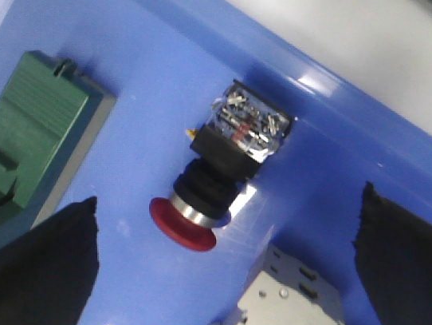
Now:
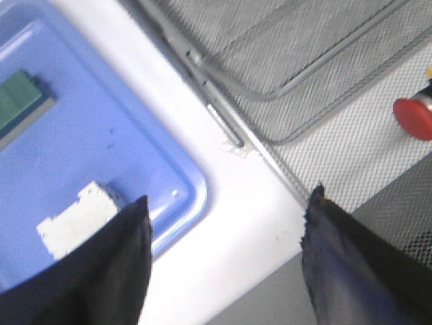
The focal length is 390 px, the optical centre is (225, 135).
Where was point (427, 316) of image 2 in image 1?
on the gripper
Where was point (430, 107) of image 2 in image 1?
out of view
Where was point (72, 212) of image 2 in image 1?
out of view
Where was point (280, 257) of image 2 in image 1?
out of view
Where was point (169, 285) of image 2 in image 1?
out of view
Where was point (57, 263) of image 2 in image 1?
on the gripper
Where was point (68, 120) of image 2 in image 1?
[154, 129]
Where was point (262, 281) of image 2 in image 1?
out of view
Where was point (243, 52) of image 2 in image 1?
out of view
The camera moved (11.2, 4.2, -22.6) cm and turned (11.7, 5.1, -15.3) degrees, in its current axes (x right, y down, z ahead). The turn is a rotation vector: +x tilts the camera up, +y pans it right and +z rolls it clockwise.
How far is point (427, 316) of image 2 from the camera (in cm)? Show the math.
In image 1: it moves with the camera, so can't triangulate
Estimated depth ≈ 6.2 cm
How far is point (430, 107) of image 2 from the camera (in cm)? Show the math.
In image 1: out of view, so can't triangulate
Estimated depth ≈ 27.2 cm
